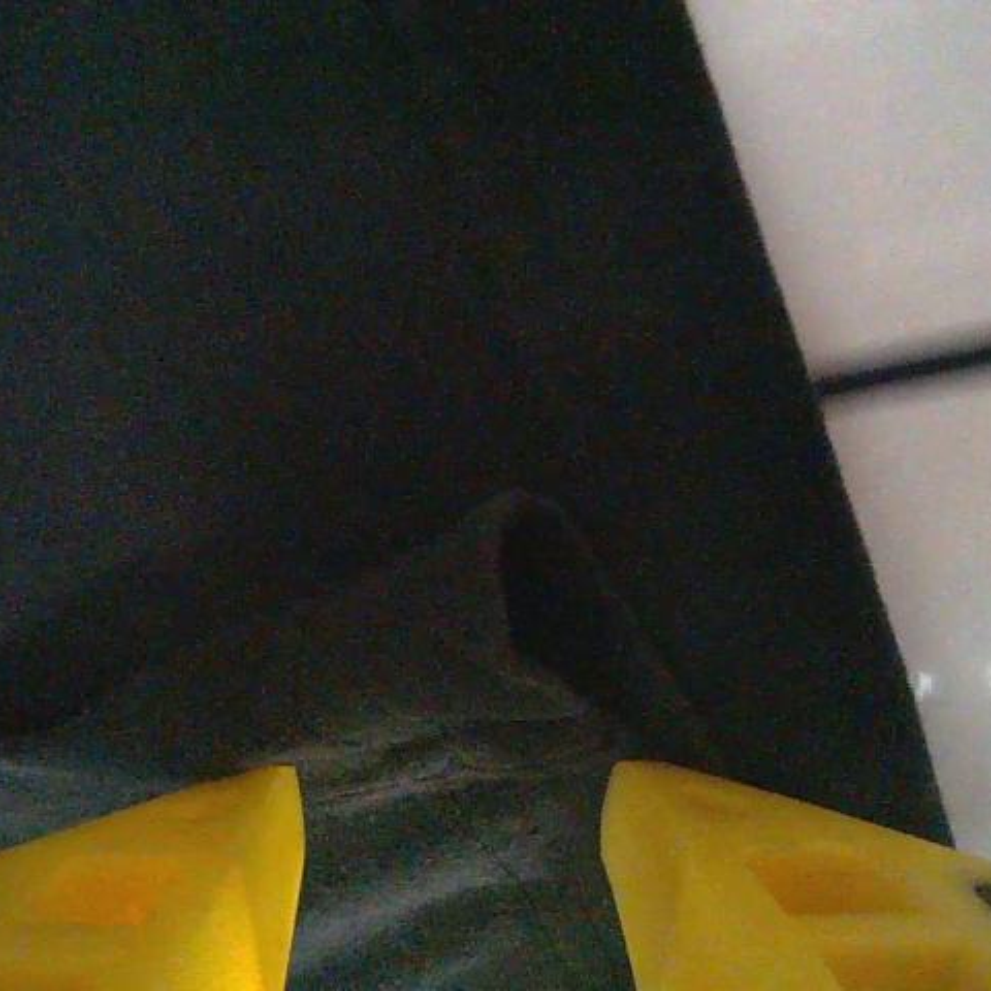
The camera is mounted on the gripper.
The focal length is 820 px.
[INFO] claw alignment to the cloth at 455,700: Left by 1 millimeter, up by 9 millimeters
